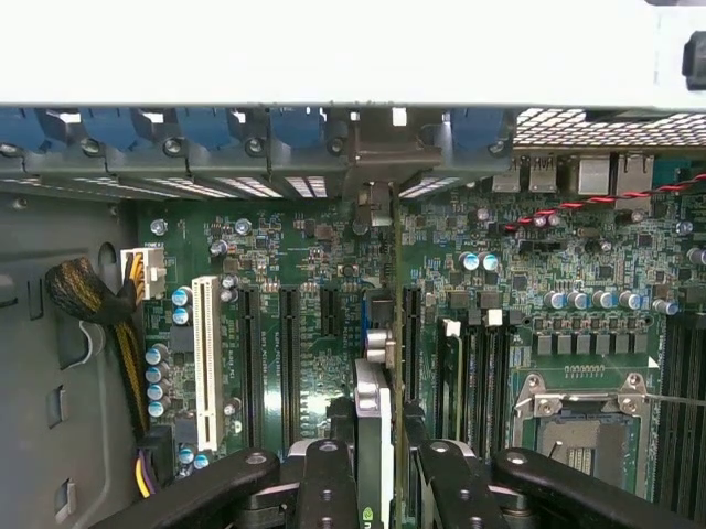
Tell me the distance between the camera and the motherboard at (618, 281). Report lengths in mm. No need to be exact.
It's 228 millimeters away.
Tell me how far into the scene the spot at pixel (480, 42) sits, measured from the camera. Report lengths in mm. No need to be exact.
Estimated at 69 millimeters.
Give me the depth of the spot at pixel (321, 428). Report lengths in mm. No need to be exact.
That's 228 millimeters.
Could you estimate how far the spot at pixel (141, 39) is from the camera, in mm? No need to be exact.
Maybe 66 millimeters.
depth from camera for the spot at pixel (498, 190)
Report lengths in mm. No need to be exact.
207 millimeters or so.
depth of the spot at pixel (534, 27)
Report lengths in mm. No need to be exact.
Roughly 69 millimeters from the viewpoint.
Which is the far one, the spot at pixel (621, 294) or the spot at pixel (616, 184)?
The spot at pixel (621, 294) lies farther out.
